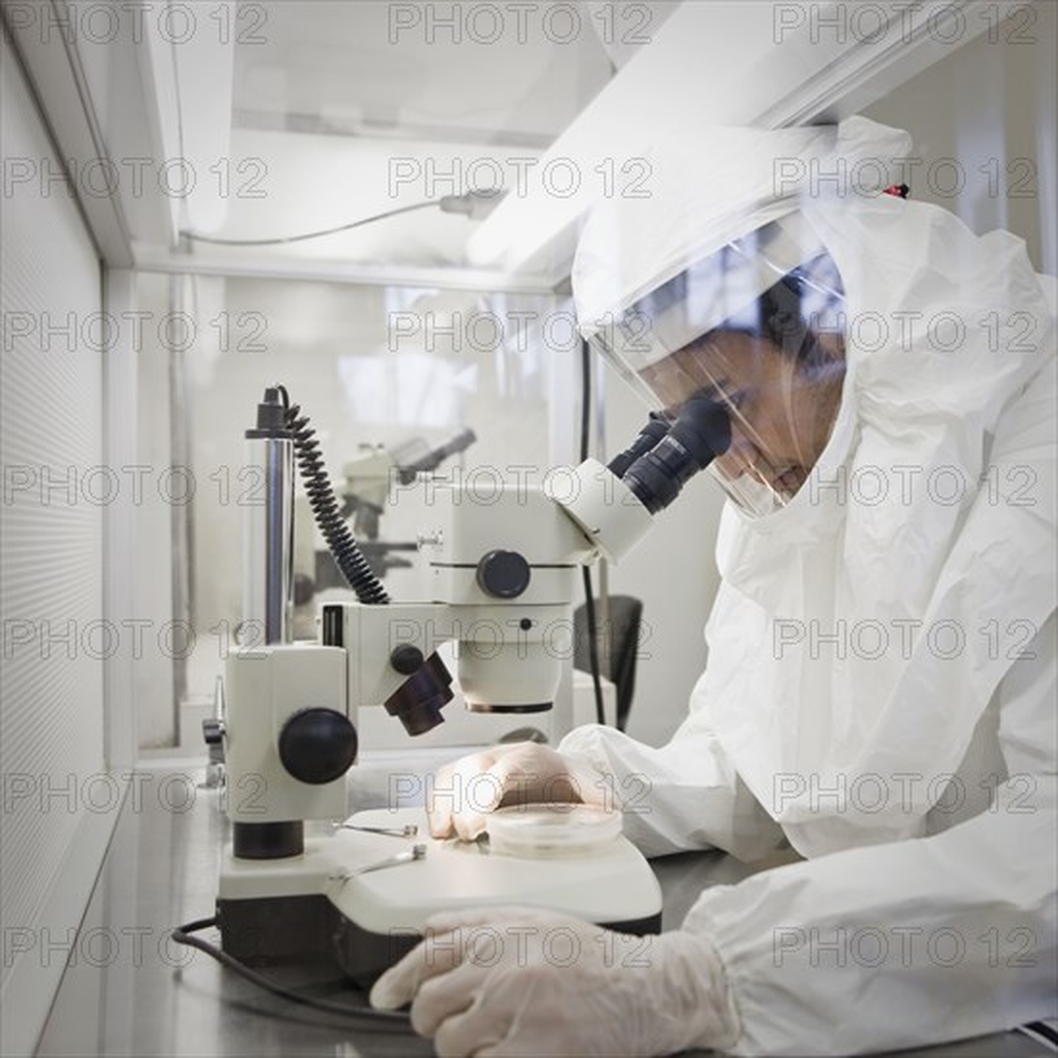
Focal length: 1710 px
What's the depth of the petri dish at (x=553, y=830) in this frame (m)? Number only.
1.139
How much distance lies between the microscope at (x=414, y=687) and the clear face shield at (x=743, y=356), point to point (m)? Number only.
0.353
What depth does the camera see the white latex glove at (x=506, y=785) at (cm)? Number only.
125.0
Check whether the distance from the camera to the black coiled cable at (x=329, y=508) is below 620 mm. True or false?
False.
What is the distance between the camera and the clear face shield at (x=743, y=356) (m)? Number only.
1.272
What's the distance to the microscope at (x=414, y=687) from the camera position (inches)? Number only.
45.7
